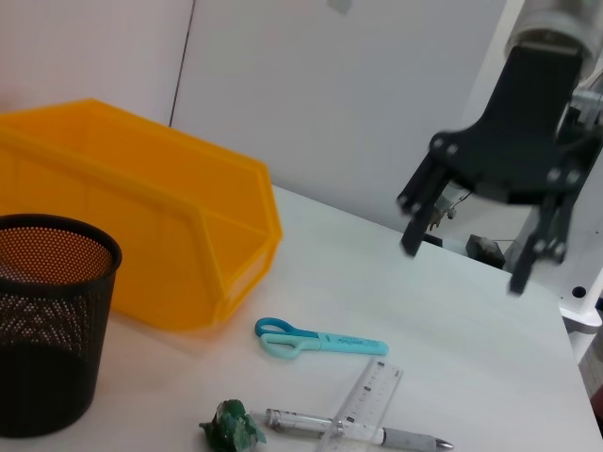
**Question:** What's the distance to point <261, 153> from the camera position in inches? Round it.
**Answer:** roughly 34 inches

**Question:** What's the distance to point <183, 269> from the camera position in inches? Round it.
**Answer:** roughly 17 inches

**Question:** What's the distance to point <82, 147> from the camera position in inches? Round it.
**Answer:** roughly 21 inches

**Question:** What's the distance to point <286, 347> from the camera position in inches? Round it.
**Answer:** roughly 19 inches

